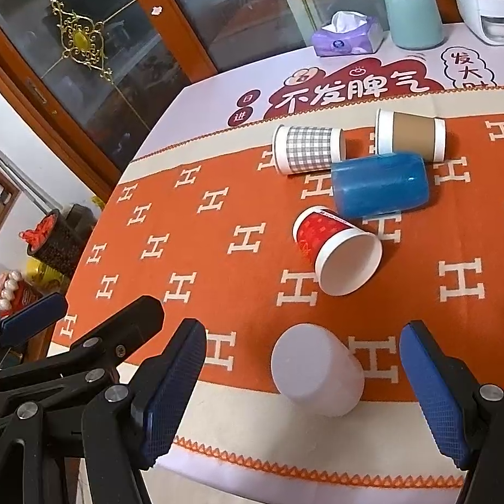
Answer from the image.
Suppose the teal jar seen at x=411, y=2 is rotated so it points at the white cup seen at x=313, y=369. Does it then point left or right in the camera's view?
left

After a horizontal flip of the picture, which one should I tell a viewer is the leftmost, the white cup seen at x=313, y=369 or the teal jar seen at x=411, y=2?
the teal jar

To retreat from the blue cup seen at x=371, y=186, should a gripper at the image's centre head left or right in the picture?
left

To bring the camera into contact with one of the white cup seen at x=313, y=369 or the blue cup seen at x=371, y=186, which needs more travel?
the blue cup

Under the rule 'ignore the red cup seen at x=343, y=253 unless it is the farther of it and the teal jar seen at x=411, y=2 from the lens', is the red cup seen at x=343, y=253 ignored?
yes

